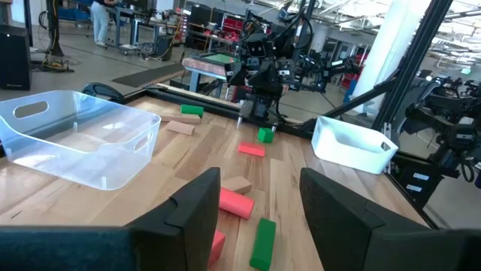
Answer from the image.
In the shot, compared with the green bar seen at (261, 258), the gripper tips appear higher.
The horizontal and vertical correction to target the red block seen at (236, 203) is 1.9 centimeters to the left and 15.4 centimeters down.
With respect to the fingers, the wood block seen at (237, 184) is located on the left.
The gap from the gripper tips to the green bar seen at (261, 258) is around 21.3 centimeters.
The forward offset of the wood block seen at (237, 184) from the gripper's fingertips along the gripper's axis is 26.3 centimeters.
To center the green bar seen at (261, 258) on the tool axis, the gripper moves 1.2 centimeters to the right and 17.4 centimeters down.
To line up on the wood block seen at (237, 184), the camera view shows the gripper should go down.
